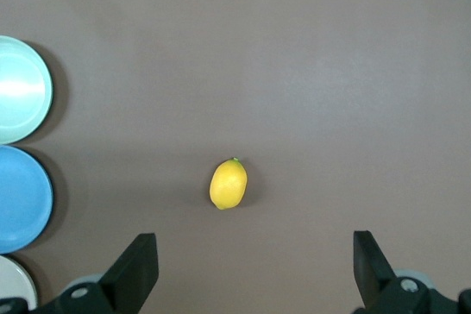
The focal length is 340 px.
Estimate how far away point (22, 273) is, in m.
0.610
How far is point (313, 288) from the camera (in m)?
0.631
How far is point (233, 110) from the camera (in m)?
0.632
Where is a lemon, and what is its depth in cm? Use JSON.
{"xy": [229, 182], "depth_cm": 57.1}
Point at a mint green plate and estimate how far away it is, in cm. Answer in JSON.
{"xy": [26, 79], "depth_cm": 62.4}
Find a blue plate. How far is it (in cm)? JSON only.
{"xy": [26, 187], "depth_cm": 62.1}
